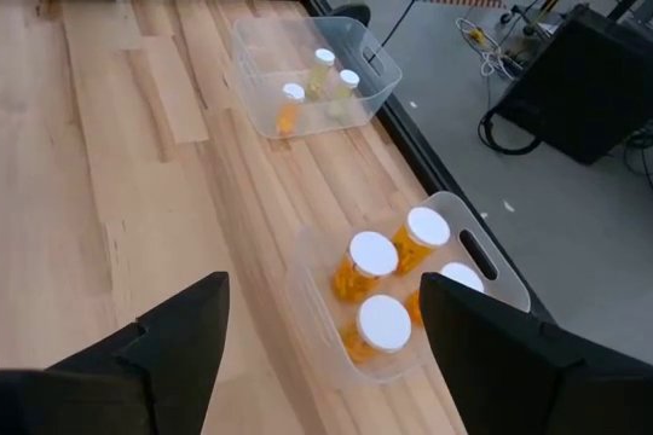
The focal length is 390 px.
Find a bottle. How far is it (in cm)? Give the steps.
Pixel: (288, 115)
Opposite edges: (285, 135), (295, 84)
Apparent size = sqrt((295 - 285)^2 + (135 - 84)^2) = 52 px
Physical size ≈ 6.5 cm
Depth = focal length * physical size / apparent size = 390 * 6.5 / 52 = 48.8 cm
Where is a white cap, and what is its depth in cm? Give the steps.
Pixel: (382, 314)
Opposite edges: (383, 295), (383, 351)
Apparent size = 351 - 295 = 56 px
Physical size ≈ 4.5 cm
Depth = focal length * physical size / apparent size = 390 * 4.5 / 56 = 31.3 cm
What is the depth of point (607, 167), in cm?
232.1
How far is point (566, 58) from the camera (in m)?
1.948
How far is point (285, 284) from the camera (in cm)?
39.3
